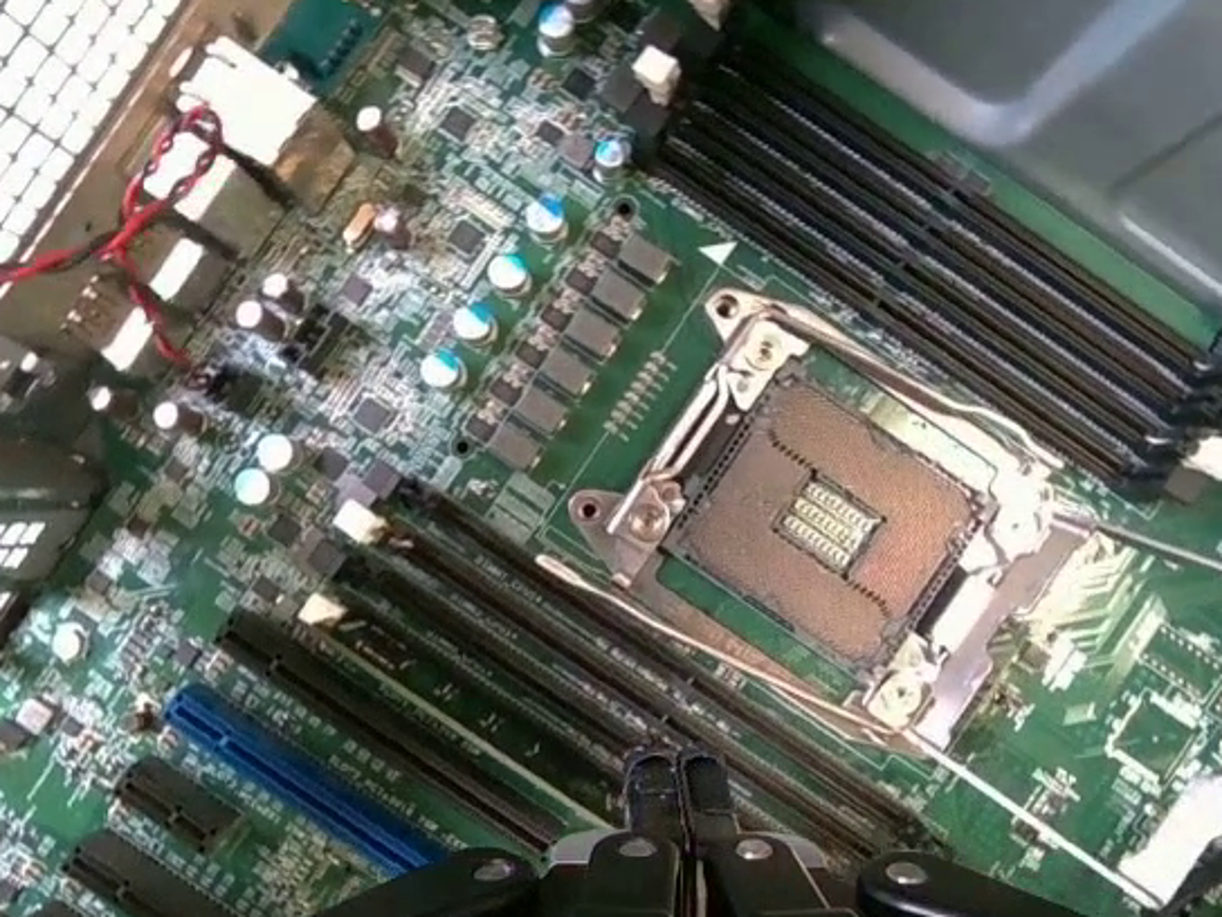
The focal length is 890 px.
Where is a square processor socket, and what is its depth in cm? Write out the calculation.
Position in the image: (827, 506)
Edges: (721, 452), (932, 593)
Size in pixels = √((932 - 721)² + (593 - 452)²) = 254 px
True size ≈ 5.8 cm
Distance = focal length · true size / size in pixels = 890 · 5.8 / 254 = 20.3 cm
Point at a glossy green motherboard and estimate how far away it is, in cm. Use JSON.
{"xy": [569, 430], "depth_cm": 20.3}
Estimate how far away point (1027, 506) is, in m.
0.201
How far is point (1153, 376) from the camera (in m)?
0.198
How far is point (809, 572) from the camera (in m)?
0.202
